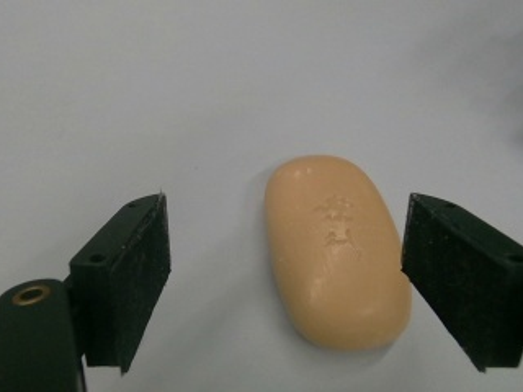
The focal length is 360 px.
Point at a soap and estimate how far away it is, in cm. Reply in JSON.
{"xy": [335, 249], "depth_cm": 14.4}
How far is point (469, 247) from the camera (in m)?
0.07
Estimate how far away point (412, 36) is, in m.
0.27
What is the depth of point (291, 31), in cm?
26.6
